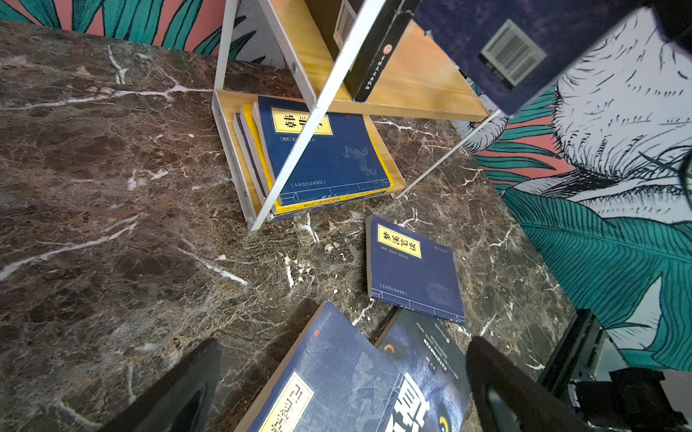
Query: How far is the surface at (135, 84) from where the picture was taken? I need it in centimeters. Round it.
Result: approximately 34 cm
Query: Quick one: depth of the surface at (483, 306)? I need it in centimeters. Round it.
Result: approximately 49 cm
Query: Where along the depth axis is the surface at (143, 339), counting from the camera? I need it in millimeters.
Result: approximately 232 mm
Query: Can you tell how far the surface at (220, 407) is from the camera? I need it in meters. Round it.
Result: approximately 0.24 m
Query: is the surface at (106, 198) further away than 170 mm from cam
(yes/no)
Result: yes
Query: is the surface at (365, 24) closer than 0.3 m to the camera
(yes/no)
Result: yes
